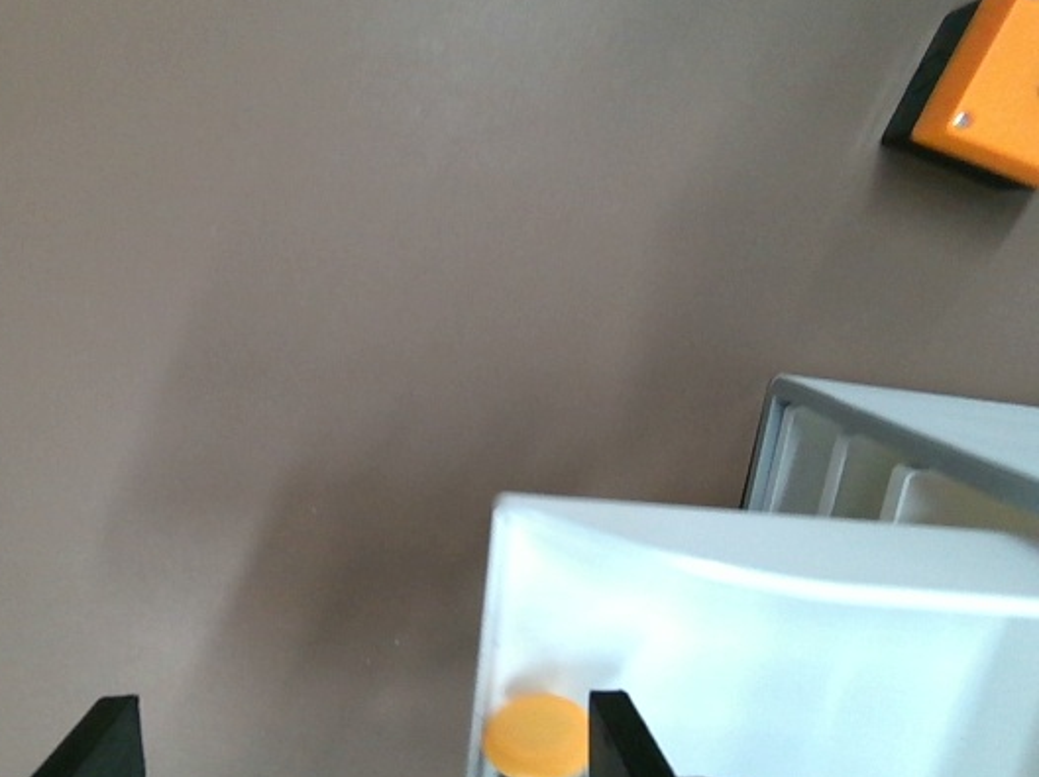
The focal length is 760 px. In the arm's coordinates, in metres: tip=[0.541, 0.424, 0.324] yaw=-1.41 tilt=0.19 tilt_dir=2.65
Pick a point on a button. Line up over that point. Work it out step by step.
Button: pixel (539, 736)
Going straight down, the gripper lands at: (453, 386)
Gap right in the picture ≈ 0.043 m
Gap up in the picture ≈ -0.071 m
Picture right, in the arm's axes = (cos(yaw), sin(yaw)) = (cos(-1.41), sin(-1.41)) = (0.160, -0.987)
Picture up, in the arm's axes = (-sin(yaw), cos(yaw)) = (0.987, 0.160)
Move = gap right · picture right + gap up · picture up = 0.043 · (0.160, -0.987) + (-0.071) · (0.987, 0.160) = (-0.063, -0.054) m
Target = tip + move = (0.541, 0.424) + (-0.063, -0.054) = (0.478, 0.370) m
Length of the move = √((-0.063)² + (-0.054)²) = 0.083 m
Lined up before the move (within 0.02 m)? 0.083 ≥ 0.02, so no
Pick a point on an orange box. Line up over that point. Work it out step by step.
Orange box: pixel (984, 81)
Going straight down, the gripper lands at: (453, 386)
Gap right in the picture ≈ 0.251 m
Gap up in the picture ≈ 0.162 m
Picture right, in the arm's axes = (cos(yaw), sin(yaw)) = (cos(-1.41), sin(-1.41)) = (0.160, -0.987)
Picture up, in the arm's axes = (-sin(yaw), cos(yaw)) = (0.987, 0.160)
Move = gap right · picture right + gap up · picture up = 0.251 · (0.160, -0.987) + 0.162 · (0.987, 0.160) = (0.200, -0.222) m
Target = tip + move = (0.541, 0.424) + (0.200, -0.222) = (0.741, 0.202) m
Length of the move = √(0.200² + (-0.222)²) = 0.299 m
Lined up before the move (within 0.02 m)? 0.299 ≥ 0.02, so no
